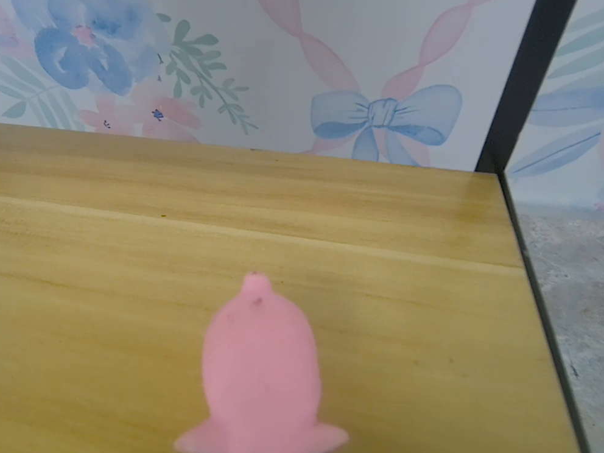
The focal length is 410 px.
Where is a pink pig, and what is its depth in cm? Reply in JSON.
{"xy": [263, 434], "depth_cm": 8.0}
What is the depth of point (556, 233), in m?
0.393
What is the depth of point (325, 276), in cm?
14.7
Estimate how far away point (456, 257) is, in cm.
15.2
